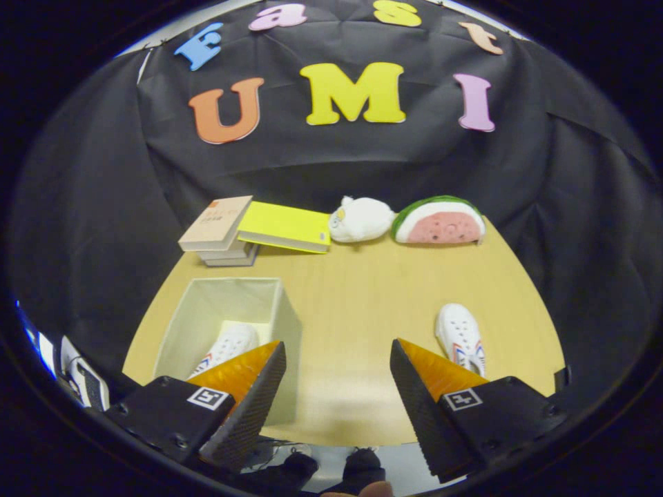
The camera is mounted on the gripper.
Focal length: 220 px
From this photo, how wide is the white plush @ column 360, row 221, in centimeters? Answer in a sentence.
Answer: Edge to edge, the white plush @ column 360, row 221 spans 18 centimeters.
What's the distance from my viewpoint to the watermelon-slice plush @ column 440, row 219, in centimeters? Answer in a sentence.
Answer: In this image, the depth of the watermelon-slice plush @ column 440, row 219 is roughly 57 centimeters.
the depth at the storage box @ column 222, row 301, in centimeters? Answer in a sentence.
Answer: Seen from the camera, the storage box @ column 222, row 301 lies at a depth of 41 centimeters.
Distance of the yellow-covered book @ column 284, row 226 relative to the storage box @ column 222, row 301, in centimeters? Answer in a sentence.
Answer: A straight line from the storage box @ column 222, row 301 to the yellow-covered book @ column 284, row 226 would be 30 centimeters long.
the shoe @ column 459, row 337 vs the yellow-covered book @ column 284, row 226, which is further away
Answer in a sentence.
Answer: As for the shoe @ column 459, row 337 and the yellow-covered book @ column 284, row 226, the farther away is the yellow-covered book.
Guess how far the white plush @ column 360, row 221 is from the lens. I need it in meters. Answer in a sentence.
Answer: The white plush @ column 360, row 221 has a depth from the camera of 0.61 meters.
